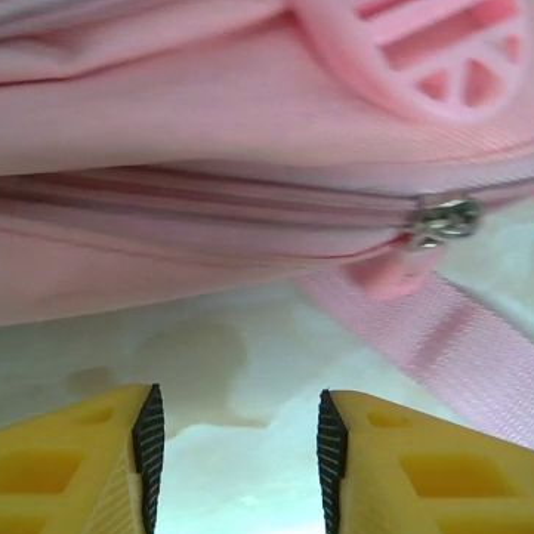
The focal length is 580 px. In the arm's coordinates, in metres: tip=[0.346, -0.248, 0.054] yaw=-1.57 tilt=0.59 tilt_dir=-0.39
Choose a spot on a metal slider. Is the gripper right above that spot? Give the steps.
Metal slider: at (445, 218)
Going straight down, the gripper lands at: (198, 369)
Gap right in the image: about 0.039 m
Gap up in the image: about 0.033 m
Image right, in the arm's axes = (cos(yaw), sin(yaw)) = (cos(-1.57), sin(-1.57)) = (0.001, -1.000)
Image up, in the arm's axes = (-sin(yaw), cos(yaw)) = (1.000, 0.001)
Move = gap right * image right + gap up * image up = 0.039 * (0.001, -1.000) + 0.033 * (1.000, 0.001) = (0.033, -0.039) m
Target = tip + move = (0.346, -0.248) + (0.033, -0.039) = (0.379, -0.287) m
Distance to move = sqrt(0.033^2 + (-0.039)^2) = 0.051 m
Lined up (within 0.02 m)? 0.051 >= 0.02, so no
